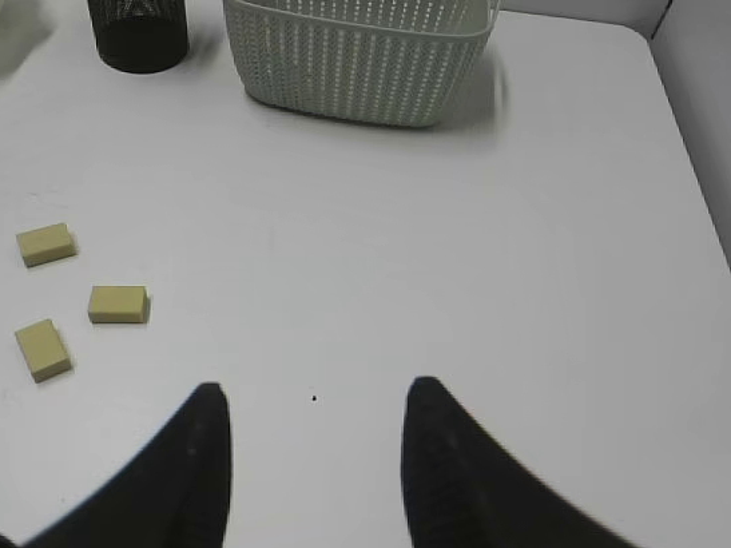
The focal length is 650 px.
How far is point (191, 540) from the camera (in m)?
0.087
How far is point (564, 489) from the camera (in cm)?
34.7
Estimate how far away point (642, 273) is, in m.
0.442
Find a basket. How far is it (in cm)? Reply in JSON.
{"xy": [370, 60], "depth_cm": 46.3}
